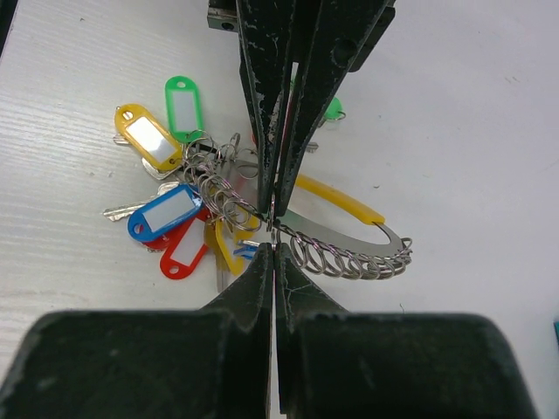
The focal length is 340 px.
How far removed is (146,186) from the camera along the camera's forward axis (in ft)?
0.710

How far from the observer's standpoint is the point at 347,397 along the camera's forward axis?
29 millimetres

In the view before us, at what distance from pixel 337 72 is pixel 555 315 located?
1.324ft

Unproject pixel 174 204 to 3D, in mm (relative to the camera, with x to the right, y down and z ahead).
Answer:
(-65, -4, 209)

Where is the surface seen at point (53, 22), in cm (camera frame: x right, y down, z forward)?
(-13.8, -11.5, 20.6)

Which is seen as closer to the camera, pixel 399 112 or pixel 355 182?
pixel 355 182

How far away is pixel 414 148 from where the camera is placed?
31.1 cm

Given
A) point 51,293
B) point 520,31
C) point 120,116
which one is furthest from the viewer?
point 520,31

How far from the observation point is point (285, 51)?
11.3cm

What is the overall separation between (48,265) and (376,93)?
0.910ft

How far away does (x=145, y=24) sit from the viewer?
22.8 cm

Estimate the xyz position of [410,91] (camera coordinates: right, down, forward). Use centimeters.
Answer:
(12.3, -11.2, 31.8)

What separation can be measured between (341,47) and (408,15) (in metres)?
0.277

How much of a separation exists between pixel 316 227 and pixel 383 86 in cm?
19.8

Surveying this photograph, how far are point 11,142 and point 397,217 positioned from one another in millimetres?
277

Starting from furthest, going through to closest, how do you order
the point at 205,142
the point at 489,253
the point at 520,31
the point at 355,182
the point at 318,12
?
the point at 520,31 → the point at 489,253 → the point at 355,182 → the point at 205,142 → the point at 318,12

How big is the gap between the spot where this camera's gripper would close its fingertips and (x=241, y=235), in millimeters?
70

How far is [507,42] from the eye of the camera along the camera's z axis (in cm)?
38.7

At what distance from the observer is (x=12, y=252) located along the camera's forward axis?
0.185m

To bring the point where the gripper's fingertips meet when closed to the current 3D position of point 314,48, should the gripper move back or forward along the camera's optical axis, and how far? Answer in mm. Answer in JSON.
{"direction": "back", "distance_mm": 38}

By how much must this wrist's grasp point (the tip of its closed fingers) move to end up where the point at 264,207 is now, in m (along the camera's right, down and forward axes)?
(-0.005, -0.018, 0.006)

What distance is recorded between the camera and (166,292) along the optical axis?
0.213 m

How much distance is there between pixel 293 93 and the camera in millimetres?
126

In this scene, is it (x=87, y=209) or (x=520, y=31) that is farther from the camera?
(x=520, y=31)

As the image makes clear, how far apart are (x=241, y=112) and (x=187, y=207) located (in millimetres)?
85

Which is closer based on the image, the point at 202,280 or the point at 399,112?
the point at 202,280

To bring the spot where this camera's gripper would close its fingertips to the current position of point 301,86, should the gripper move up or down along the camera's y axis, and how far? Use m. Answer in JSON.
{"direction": "up", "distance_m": 0.061}
